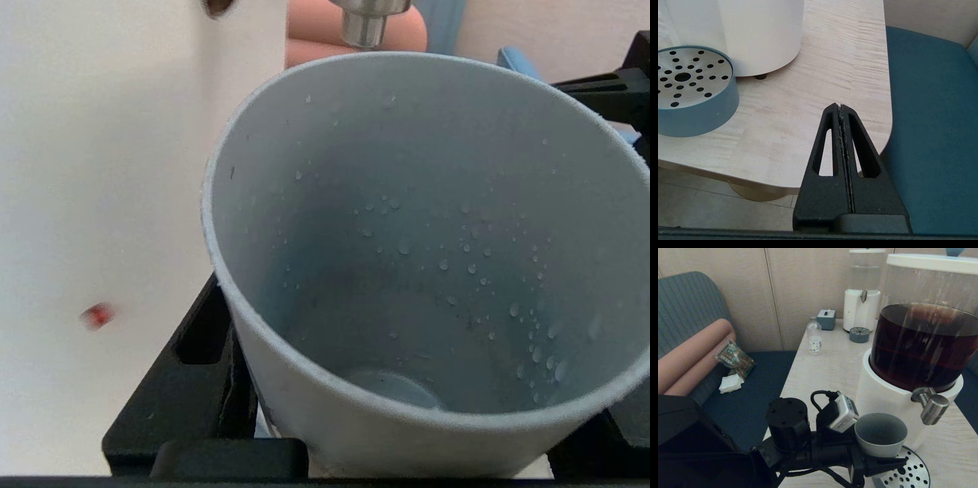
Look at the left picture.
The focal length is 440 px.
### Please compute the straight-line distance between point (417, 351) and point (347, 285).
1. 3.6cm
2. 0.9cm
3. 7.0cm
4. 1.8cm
1

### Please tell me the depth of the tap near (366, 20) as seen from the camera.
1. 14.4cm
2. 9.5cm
1

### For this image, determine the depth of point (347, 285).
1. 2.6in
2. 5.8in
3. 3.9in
2

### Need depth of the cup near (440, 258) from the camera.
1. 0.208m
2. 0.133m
2

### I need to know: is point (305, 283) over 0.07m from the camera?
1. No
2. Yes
2

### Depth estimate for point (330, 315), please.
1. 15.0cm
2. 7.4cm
1

